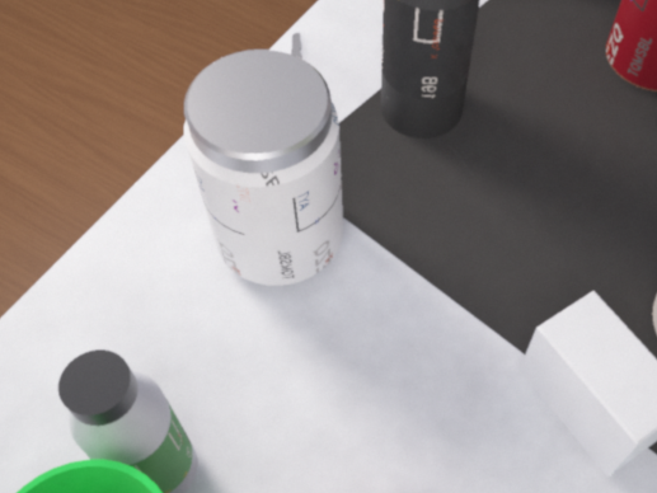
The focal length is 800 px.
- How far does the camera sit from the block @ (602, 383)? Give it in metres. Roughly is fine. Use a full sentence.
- Looking through the camera, the block @ (602, 383) is about 0.40 m away.
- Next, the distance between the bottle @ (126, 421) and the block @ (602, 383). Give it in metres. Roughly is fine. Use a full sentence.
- The bottle @ (126, 421) and the block @ (602, 383) are 0.23 m apart.
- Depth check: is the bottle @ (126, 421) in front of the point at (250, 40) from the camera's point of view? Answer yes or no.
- yes
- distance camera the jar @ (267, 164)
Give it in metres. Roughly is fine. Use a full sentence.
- As far as I can tell, the jar @ (267, 164) is 0.40 m from the camera.
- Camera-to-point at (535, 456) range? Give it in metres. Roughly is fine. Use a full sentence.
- The point at (535, 456) is at a depth of 0.44 m.
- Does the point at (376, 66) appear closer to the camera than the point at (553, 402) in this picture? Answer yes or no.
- no
